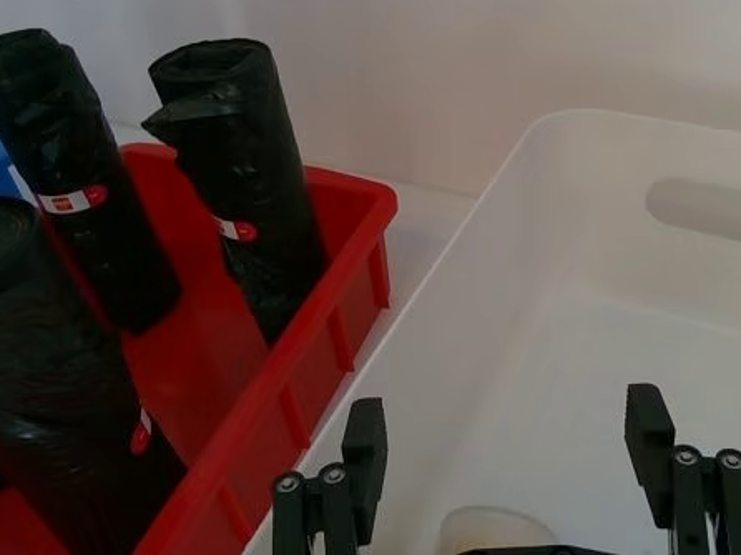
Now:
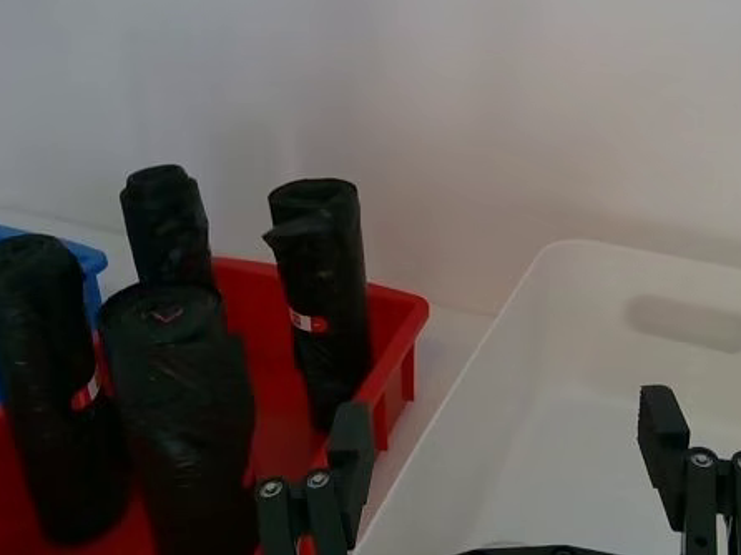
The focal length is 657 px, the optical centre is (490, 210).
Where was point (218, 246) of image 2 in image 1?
hidden
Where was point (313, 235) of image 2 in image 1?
[214, 118]
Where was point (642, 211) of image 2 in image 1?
[668, 67]
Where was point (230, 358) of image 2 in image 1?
[53, 308]
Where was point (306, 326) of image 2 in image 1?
[231, 233]
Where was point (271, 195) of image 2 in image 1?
[154, 65]
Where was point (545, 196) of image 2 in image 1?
[544, 52]
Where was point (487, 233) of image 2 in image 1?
[475, 101]
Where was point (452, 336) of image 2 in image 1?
[440, 225]
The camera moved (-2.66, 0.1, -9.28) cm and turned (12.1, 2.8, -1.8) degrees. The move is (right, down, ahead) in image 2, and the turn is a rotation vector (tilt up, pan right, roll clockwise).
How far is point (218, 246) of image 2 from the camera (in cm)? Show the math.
Match in image 1: hidden, so can't triangulate
Depth ≈ 60.1 cm
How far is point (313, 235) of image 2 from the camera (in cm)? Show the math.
Match in image 1: (214, 118)
Lens distortion: small
Corrected for the turn = (214, 118) rotated by (-12.1, -2.8, 1.8) degrees = (179, 248)
Shift in x = 179 - 313 = -134 px
Pixels from centre = 179 - 490 = -311 px
Depth = (focal length × move right - pixels from centre × move ahead) / shift = (657 × (-2.66) - (-311) × (-9.28)) / (-134) = (-1747.62 - 2886.08) / (-134) = -4633.7 / (-134) = 34.6 cm
